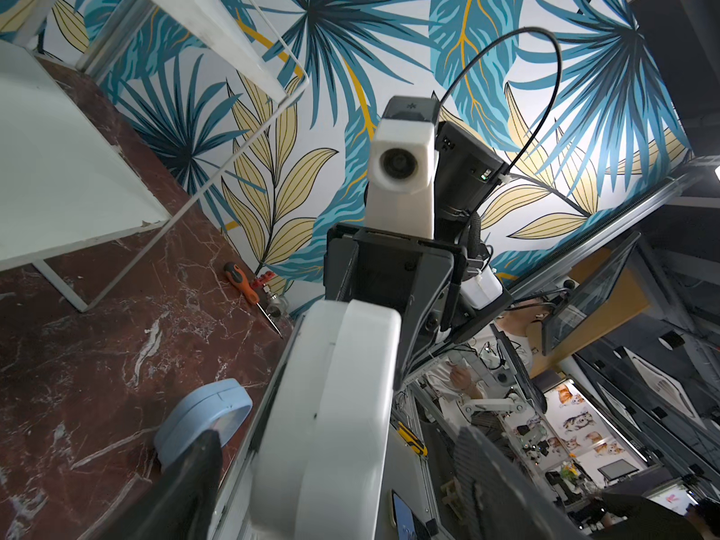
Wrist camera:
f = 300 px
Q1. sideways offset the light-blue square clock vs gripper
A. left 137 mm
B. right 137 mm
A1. A

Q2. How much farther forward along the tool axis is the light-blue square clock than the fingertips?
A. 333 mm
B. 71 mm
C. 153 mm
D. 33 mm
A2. C

